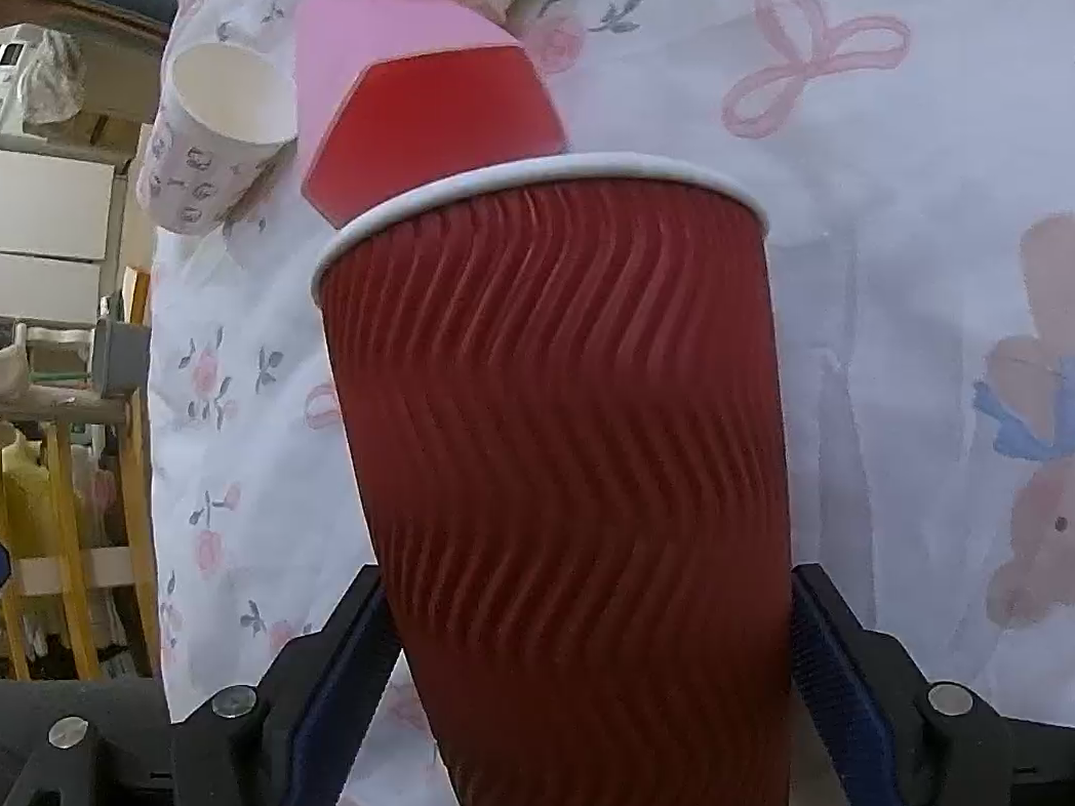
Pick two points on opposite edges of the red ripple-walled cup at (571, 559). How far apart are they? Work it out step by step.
True size ~ 6.4 cm
Opposite edges: (382, 578), (788, 539)
Size in pixels = sqrt((788 - 382)**2 + (578 - 539)**2) = 408 px
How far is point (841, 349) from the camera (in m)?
0.12
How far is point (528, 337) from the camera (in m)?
0.08
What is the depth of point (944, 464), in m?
0.11
